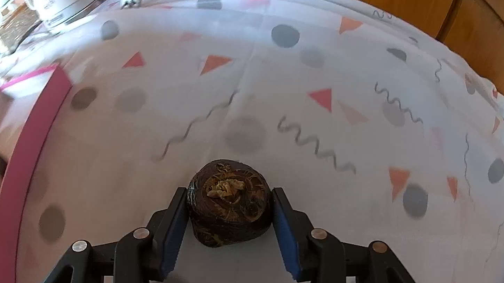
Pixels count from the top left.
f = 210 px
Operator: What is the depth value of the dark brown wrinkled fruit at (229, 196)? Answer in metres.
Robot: Roughly 0.100 m.
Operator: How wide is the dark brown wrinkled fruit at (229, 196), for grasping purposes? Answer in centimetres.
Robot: Roughly 4.3 cm.
